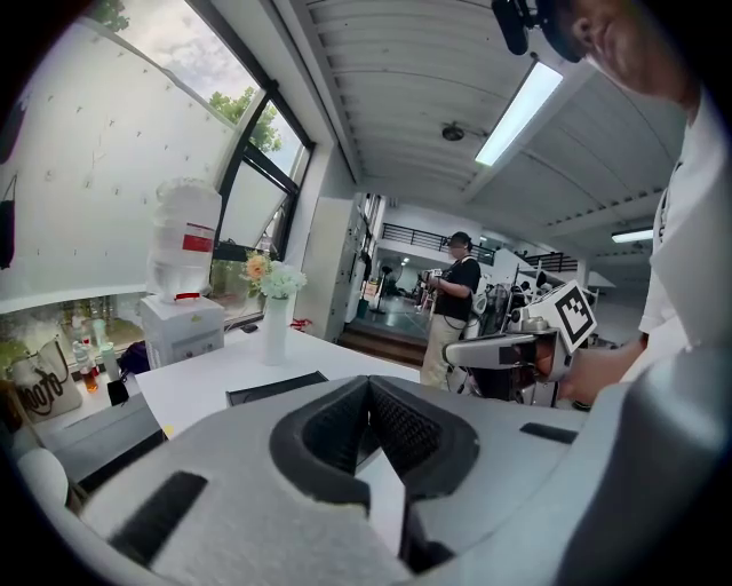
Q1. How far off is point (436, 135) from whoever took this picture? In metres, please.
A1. 1.57 metres

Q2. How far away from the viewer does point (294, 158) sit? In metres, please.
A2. 1.75 metres

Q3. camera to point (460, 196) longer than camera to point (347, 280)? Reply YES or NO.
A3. YES

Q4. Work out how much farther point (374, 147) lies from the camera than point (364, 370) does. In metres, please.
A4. 1.43 metres

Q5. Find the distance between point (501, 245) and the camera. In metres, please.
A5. 3.81 metres

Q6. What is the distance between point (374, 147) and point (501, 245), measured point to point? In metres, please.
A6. 3.98 metres

